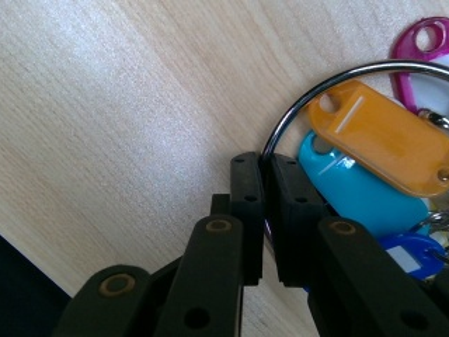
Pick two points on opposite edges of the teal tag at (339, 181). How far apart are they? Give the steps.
Physical span ≈ 3.9 cm
Edges: (298, 157), (415, 226)
Span in the image = √((415 − 298)² + (226 − 157)²) = 136 px
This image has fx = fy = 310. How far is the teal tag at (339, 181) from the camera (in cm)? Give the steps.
Distance = focal length × physical span ÷ span in the image = 310 × 3.9 ÷ 136 = 8.9 cm
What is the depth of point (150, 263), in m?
0.119
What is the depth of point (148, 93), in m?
0.100
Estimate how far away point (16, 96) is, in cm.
10.1
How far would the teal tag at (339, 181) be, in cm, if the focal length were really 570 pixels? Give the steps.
Distance = focal length × physical span ÷ span in the image = 570 × 3.9 ÷ 136 = 16.3 cm
